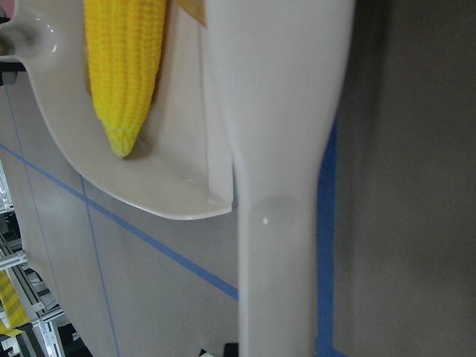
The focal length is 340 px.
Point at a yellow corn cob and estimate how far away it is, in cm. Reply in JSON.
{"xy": [124, 29], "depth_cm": 20.4}
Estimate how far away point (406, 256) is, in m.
0.147
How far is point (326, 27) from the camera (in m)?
0.100
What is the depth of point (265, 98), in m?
0.105
